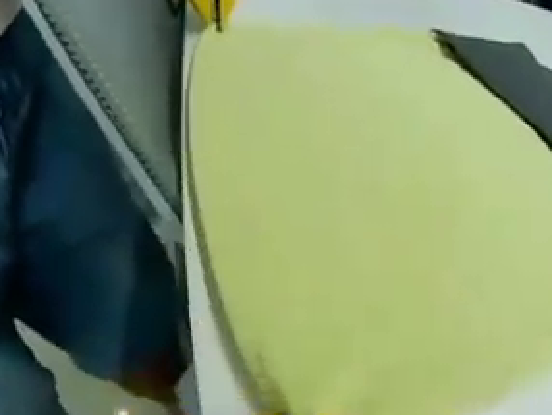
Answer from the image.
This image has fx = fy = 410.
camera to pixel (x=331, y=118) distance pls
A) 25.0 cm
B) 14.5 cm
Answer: A)
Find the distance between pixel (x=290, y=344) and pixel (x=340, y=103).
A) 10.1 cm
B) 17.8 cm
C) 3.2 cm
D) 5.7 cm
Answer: B)
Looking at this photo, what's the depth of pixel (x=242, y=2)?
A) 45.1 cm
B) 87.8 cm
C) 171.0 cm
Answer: A)
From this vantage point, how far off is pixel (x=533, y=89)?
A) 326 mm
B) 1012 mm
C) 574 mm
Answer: A)
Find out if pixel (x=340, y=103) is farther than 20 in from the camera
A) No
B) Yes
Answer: A)
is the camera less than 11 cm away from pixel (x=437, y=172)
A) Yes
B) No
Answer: B)
